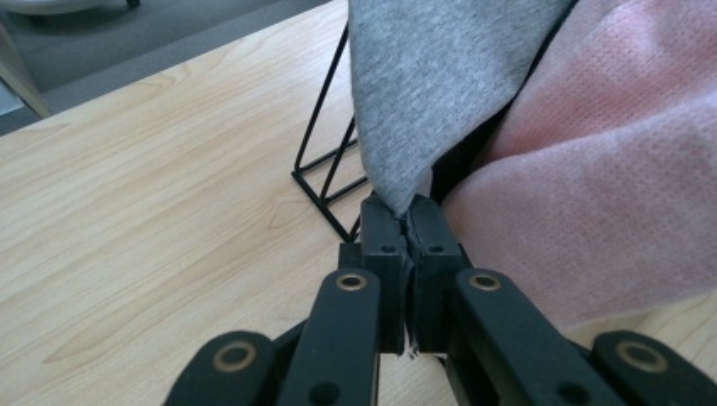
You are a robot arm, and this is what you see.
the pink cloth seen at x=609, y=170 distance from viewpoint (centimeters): 8
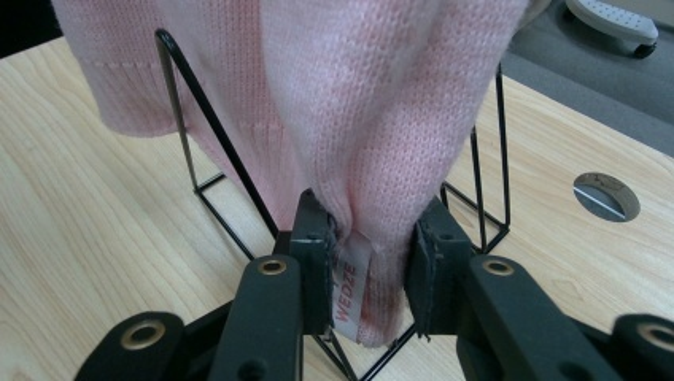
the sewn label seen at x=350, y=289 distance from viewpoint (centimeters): 10
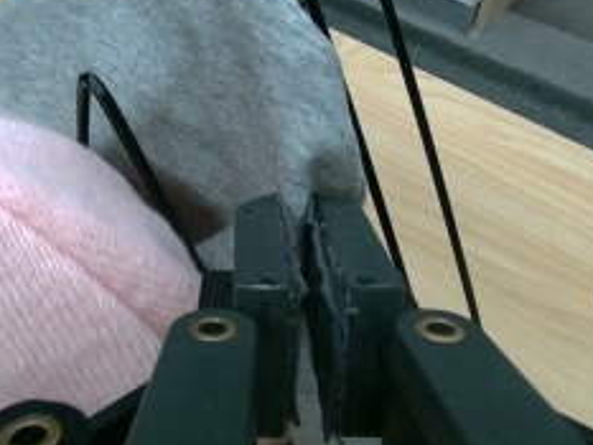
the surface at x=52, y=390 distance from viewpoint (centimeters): 9
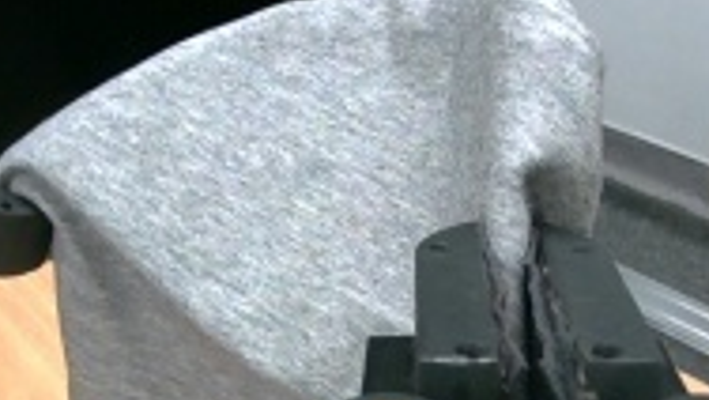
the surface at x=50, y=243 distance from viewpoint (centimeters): 21
